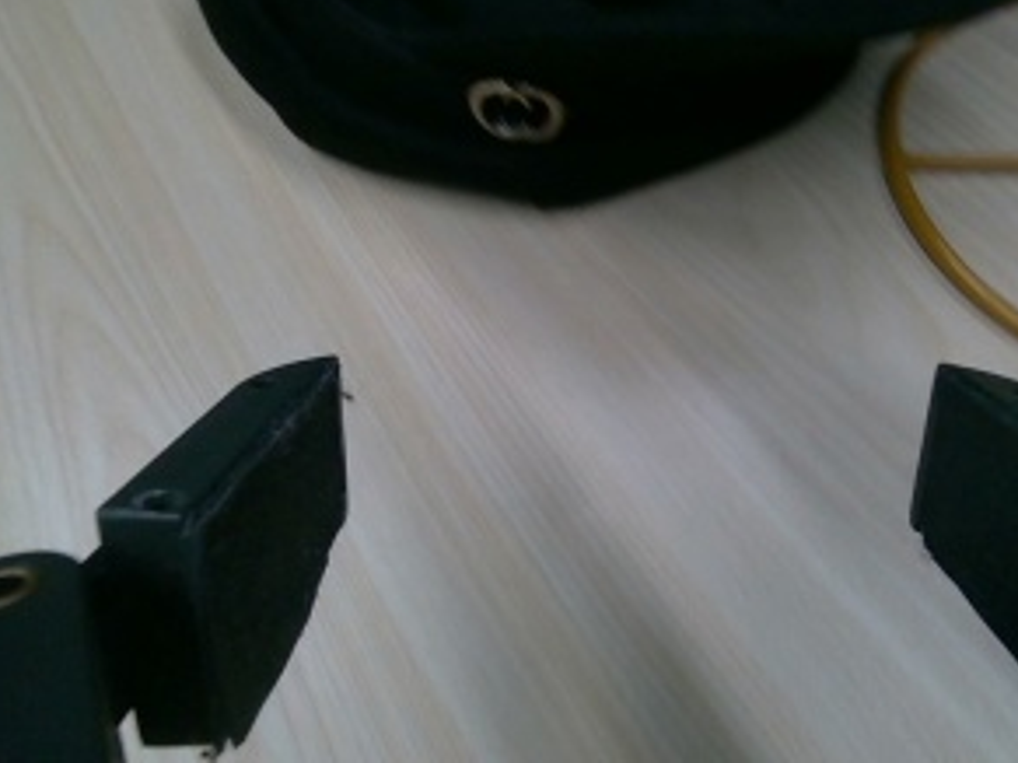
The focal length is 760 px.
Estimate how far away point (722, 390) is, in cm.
18.8
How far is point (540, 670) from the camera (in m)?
0.158
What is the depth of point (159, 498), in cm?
6.4
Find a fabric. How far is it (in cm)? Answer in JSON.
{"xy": [624, 71], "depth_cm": 18.7}
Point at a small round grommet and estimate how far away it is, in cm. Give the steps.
Pixel: (515, 110)
Opposite edges: (467, 95), (560, 126)
Apparent span = √((560 − 467)² + (126 − 95)²) = 98 px
Physical span ≈ 2.5 cm
Depth = focal length × physical span / apparent span = 760 × 2.5 / 98 = 19.4 cm
